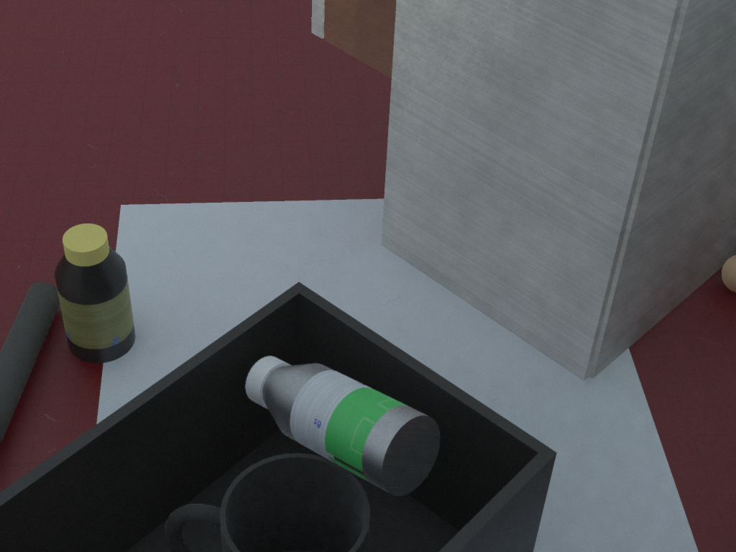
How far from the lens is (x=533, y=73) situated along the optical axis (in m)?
0.740

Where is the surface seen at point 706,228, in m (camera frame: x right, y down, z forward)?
(0.253, -0.036, 0.867)

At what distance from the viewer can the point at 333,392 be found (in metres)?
0.650

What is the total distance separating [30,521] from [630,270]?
420mm

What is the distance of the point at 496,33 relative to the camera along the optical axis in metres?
0.746

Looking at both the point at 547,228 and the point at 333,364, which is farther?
the point at 547,228

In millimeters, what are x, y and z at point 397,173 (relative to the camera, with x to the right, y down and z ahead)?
(22, -79, 890)

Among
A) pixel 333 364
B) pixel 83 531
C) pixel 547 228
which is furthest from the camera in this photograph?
pixel 547 228

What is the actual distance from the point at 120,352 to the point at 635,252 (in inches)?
14.70

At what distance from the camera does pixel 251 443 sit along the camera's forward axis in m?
0.780

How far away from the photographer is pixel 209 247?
37.01 inches

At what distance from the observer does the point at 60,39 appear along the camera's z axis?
116.1 centimetres

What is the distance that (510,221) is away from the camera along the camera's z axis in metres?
0.823

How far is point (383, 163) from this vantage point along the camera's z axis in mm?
1033

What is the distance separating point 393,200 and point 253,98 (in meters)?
0.253

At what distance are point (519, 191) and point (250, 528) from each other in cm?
29.4

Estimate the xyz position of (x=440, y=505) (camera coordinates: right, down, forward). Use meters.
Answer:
(0.047, 0.147, 0.744)

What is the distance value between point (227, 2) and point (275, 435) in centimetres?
59.3

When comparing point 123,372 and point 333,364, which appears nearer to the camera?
point 333,364

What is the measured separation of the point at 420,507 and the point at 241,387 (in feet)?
0.467

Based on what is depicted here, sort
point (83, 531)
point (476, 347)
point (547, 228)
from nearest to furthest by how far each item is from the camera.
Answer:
point (83, 531) → point (547, 228) → point (476, 347)

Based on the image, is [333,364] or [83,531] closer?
[83,531]

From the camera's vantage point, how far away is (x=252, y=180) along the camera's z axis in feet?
3.306
